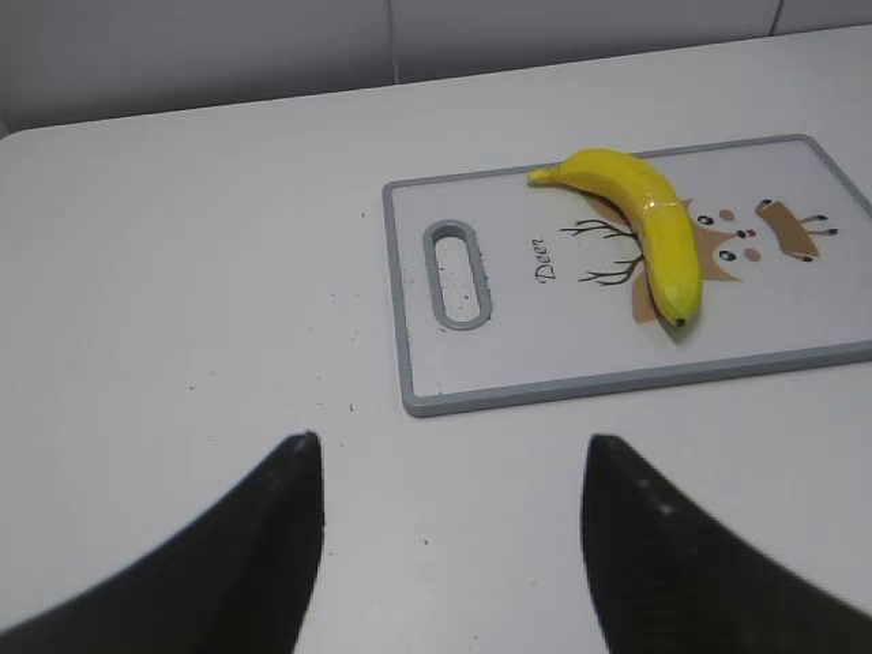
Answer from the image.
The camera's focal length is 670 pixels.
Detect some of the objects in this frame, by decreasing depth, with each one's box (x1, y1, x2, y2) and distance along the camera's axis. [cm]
white cutting board: [384, 136, 872, 416]; 48.4 cm
yellow banana: [529, 150, 703, 327]; 45.4 cm

